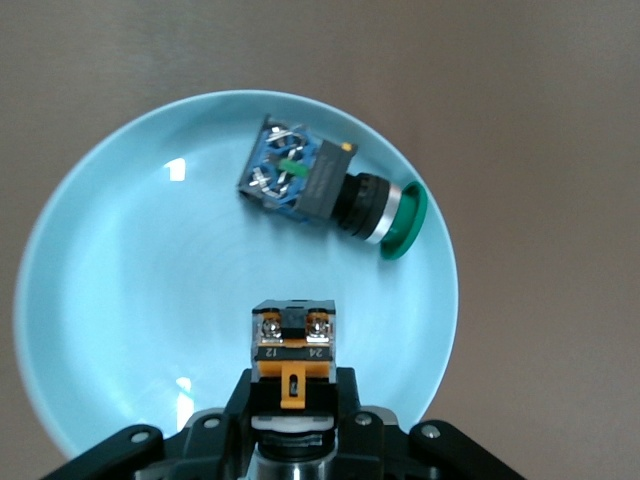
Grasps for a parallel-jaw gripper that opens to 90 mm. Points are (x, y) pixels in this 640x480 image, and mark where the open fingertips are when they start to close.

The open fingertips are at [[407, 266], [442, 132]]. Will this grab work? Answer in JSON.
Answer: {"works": false, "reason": "slips"}

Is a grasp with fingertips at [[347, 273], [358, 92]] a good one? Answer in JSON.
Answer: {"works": true}

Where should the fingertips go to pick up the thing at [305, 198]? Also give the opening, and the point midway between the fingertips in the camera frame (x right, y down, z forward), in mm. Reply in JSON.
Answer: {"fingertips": [[279, 246], [368, 111]], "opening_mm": 77, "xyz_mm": [1, -31, 180]}

